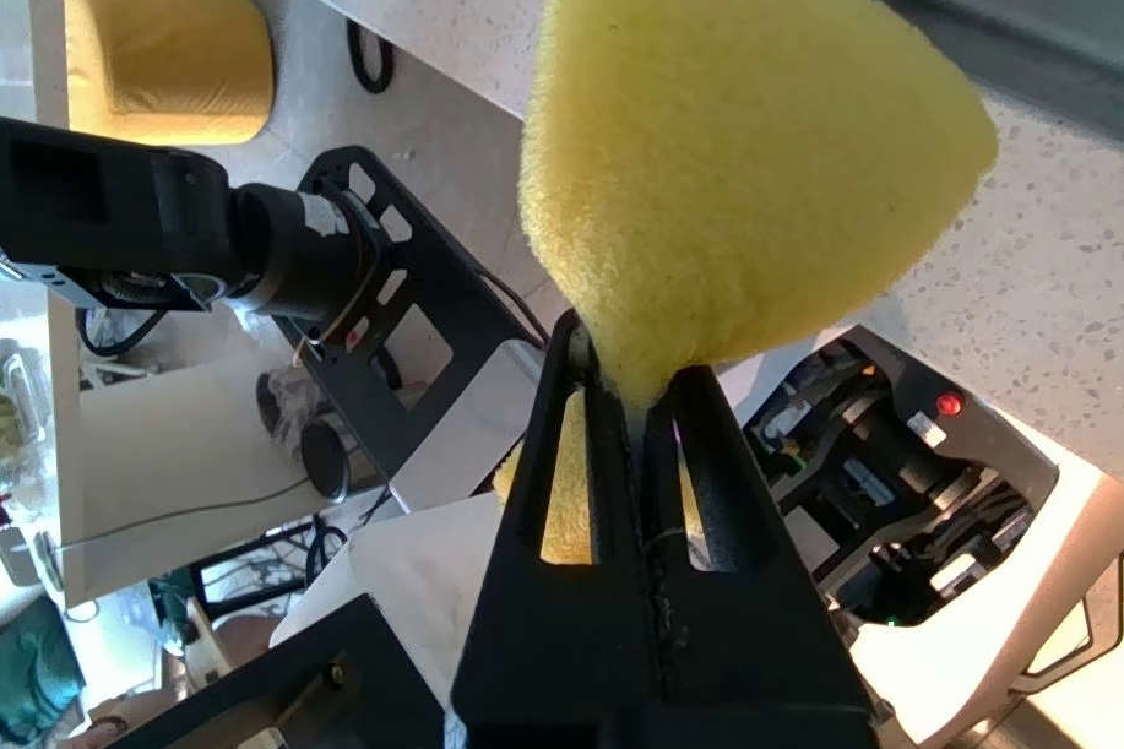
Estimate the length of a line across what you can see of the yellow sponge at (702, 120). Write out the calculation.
Actual span ≈ 5.0 cm
Endpoints: (524, 227), (888, 10)
Span in pixels = √((888 − 524)² + (227 − 10)²) = 424 px
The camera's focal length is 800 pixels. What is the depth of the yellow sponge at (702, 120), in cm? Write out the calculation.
Depth = focal length × actual span / span in pixels = 800 × 5.0 / 424 = 9.4 cm
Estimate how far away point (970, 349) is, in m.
0.308
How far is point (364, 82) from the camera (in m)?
1.970
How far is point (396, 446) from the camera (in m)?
0.561
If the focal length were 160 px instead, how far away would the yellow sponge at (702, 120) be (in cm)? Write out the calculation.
Depth = focal length × actual span / span in pixels = 160 × 5.0 / 424 = 1.9 cm
